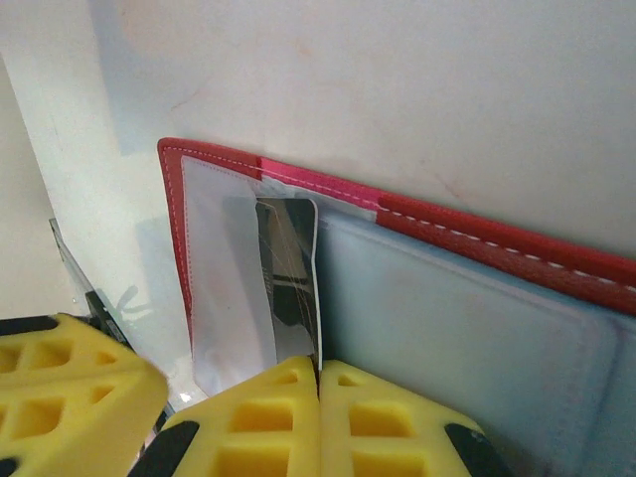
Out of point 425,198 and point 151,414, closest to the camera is point 425,198.
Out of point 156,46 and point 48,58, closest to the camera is point 156,46.
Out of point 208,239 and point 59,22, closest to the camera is point 208,239.
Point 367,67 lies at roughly 7.1 cm from the camera.
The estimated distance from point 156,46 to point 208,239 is 7.0 cm.
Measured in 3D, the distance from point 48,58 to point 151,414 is 27.1 cm.
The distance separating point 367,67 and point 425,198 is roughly 2.6 cm.
